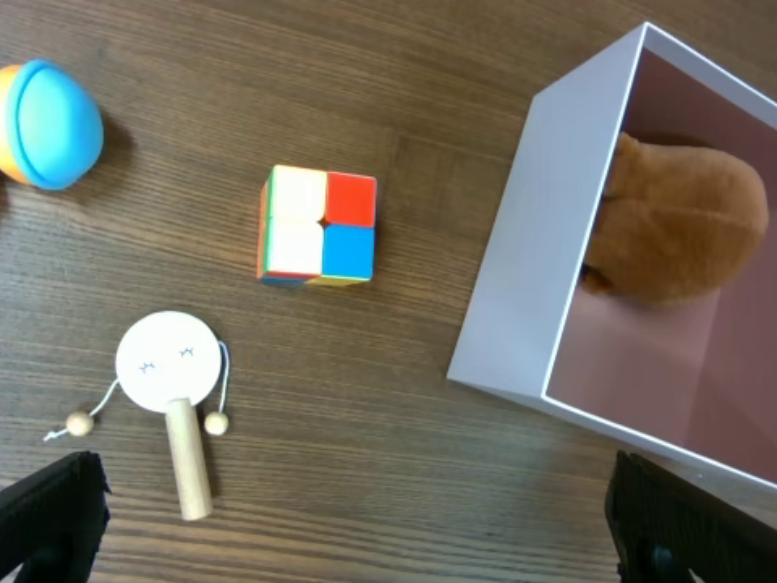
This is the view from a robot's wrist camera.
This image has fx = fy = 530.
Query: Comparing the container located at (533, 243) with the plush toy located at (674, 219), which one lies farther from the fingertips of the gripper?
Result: the plush toy
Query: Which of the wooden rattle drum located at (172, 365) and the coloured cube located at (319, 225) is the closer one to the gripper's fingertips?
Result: the coloured cube
